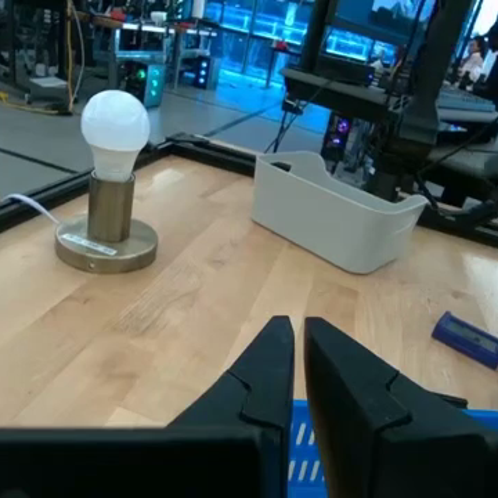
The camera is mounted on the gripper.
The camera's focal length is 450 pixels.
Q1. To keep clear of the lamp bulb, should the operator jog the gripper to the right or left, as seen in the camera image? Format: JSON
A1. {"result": "right"}

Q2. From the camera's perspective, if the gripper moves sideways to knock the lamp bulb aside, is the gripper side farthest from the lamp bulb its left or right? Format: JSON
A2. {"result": "right"}

